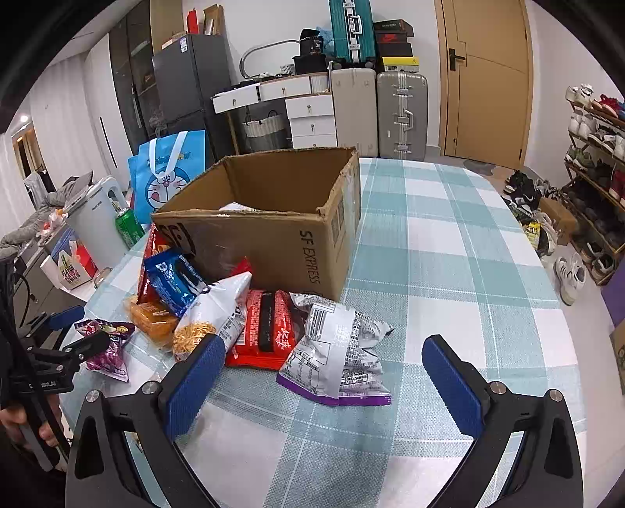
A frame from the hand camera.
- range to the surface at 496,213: 326 mm
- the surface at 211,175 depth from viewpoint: 281 mm
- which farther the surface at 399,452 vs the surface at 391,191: the surface at 391,191
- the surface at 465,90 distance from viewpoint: 1360 mm
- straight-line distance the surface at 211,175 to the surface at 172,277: 164 mm
